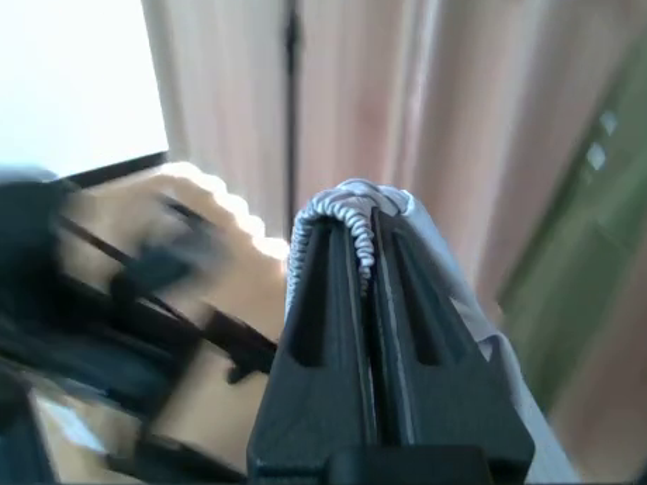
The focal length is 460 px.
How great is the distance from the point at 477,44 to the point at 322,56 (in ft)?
0.997

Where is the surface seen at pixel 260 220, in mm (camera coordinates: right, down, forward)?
(-177, -63, 1294)

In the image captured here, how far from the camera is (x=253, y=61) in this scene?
38.04 inches

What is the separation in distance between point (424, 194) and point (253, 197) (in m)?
0.586

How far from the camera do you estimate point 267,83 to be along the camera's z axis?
3.160 ft

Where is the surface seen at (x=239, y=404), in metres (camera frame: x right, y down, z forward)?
(-0.204, 0.395, 1.113)

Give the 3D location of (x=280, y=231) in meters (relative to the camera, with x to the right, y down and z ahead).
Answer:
(-0.116, -0.030, 1.242)

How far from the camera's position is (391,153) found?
0.865 metres

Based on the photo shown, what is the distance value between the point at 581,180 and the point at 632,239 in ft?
0.336

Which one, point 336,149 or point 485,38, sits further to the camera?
point 336,149

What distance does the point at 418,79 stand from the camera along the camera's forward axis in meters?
0.727

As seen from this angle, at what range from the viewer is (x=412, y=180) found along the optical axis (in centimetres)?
81.7

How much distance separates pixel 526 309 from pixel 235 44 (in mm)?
795

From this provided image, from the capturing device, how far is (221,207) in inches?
58.02

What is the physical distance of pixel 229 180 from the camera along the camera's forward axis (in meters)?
1.323

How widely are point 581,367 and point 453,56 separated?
0.547m

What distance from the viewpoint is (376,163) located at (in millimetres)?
878

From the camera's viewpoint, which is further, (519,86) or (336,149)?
(336,149)

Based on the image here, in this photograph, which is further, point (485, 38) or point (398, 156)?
point (398, 156)

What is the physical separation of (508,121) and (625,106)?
0.153 metres

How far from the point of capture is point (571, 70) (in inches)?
22.52
